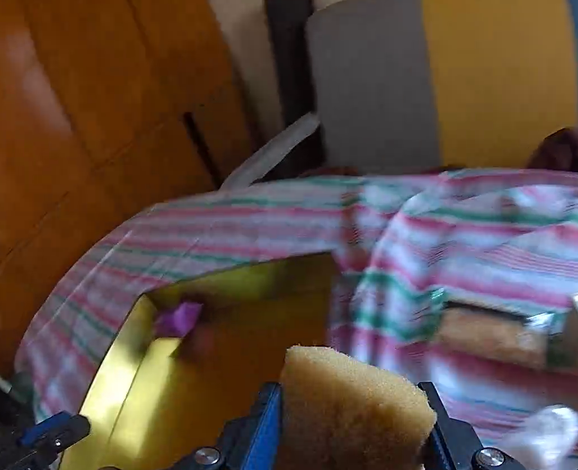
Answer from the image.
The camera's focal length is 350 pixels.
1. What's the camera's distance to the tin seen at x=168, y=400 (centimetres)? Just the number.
32.9
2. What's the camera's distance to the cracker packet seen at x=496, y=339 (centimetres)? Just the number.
22.2
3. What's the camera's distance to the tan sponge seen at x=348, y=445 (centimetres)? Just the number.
8.5
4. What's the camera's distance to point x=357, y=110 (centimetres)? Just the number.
98.3
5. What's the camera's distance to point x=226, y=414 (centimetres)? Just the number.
28.6
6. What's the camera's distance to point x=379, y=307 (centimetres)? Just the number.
31.2
